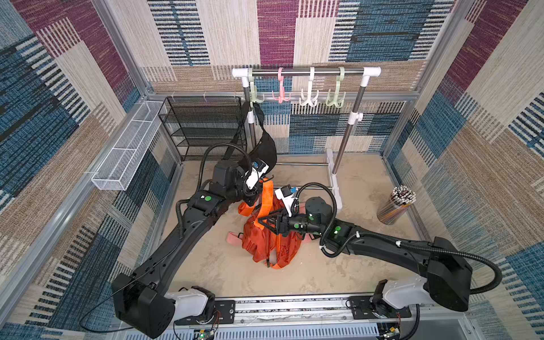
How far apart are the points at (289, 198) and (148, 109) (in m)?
0.754
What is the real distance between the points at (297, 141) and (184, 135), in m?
0.601
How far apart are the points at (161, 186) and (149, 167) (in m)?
0.140
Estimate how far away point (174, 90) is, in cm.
94.9
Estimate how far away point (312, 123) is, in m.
1.115
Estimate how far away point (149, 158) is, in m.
0.988
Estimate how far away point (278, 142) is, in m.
1.199
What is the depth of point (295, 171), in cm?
114.5
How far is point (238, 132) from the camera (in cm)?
84.6
